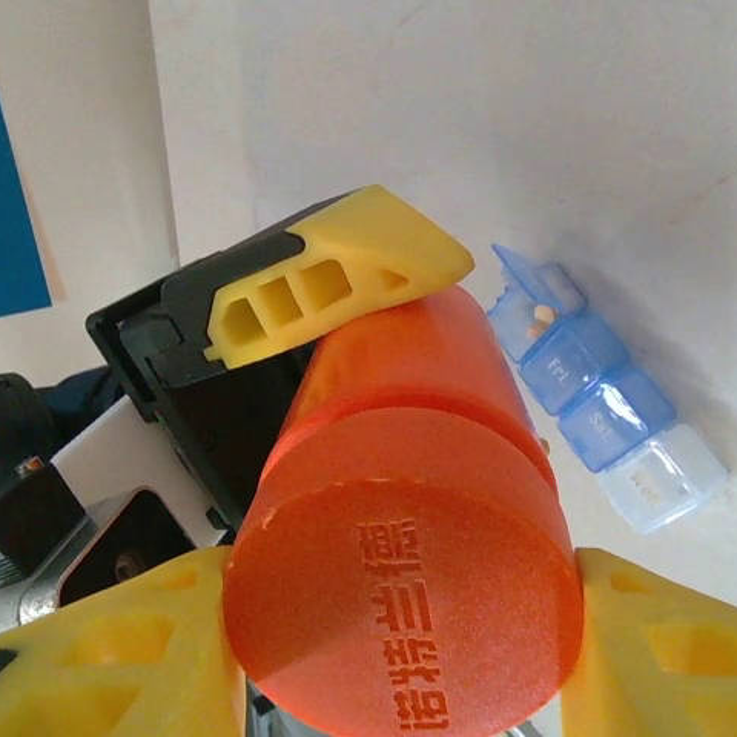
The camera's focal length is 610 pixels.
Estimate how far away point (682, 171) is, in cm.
20.9
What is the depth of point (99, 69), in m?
0.595
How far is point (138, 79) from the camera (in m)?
0.620
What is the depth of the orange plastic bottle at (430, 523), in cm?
8.6
